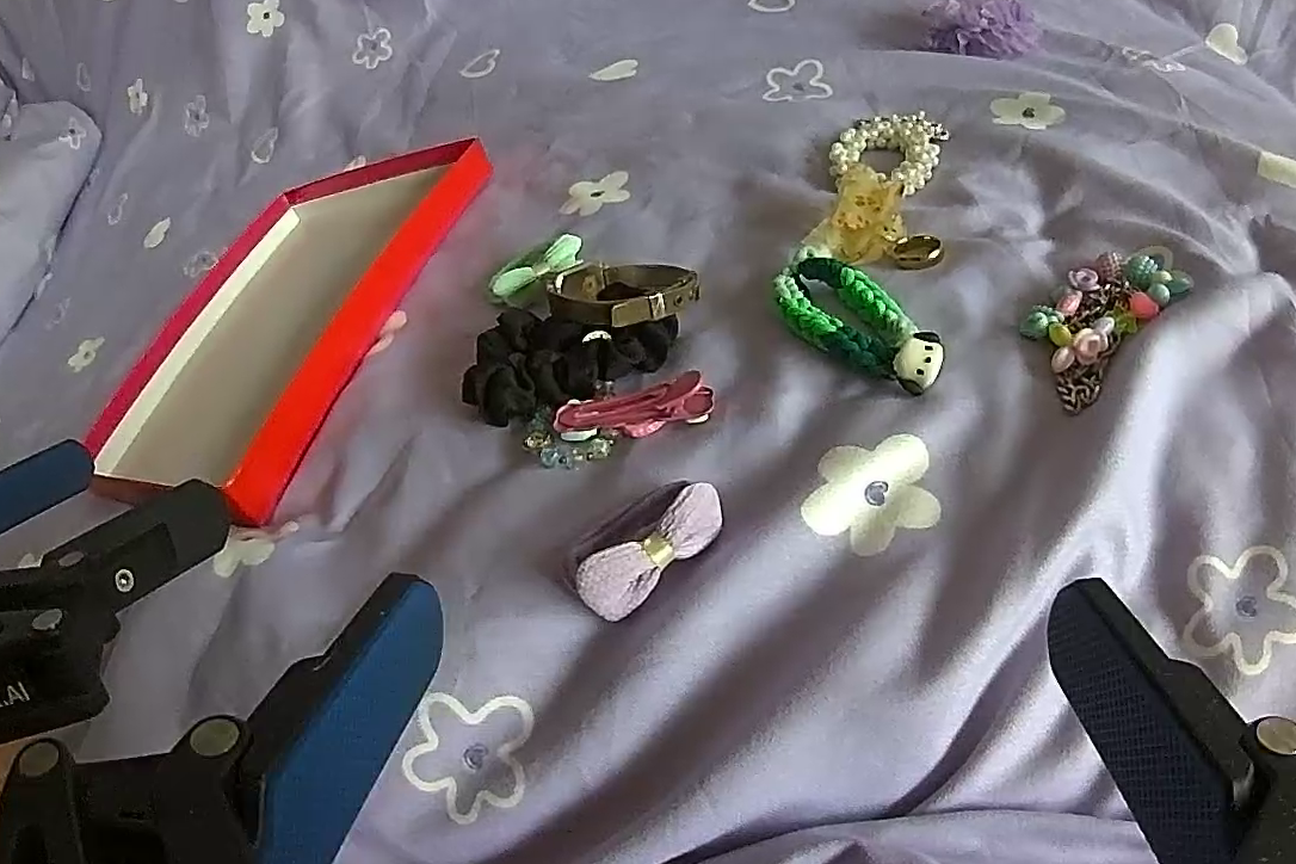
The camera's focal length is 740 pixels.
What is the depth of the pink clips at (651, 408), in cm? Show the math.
Actual size ≈ 6.0 cm
Edge pixels: (556, 434), (712, 392)
Size in the image = √((712 - 556)² + (434 - 392)²) = 162 px
Distance = focal length × actual size / size in the image = 740 × 6.0 / 162 = 27.4 cm
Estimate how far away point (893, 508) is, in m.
0.214
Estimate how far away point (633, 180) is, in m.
0.399
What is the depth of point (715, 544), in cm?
21.5
